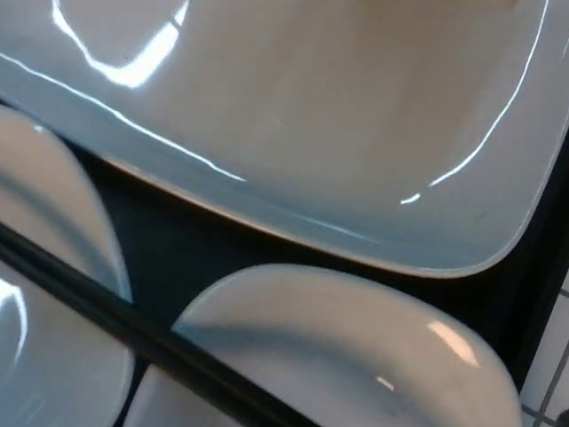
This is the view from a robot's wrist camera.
* **range to the plate @ [277, 84] (millimetres):** 303
* **camera-to-black chopsticks @ [144, 343] distance (millimetres):** 241
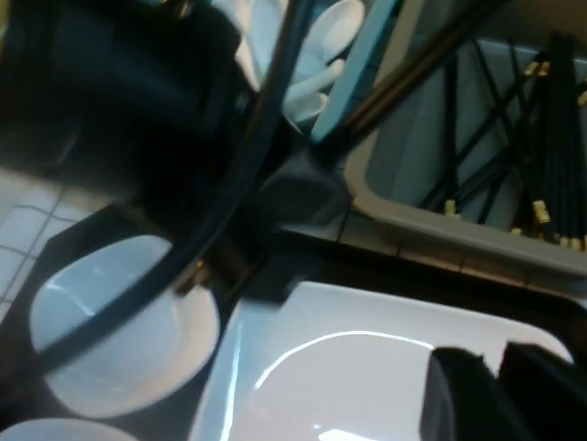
* **range to the surface at [540, 139] (millimetres):** 545
* **camera-to-surface at [204, 292] distance (millimetres):** 454
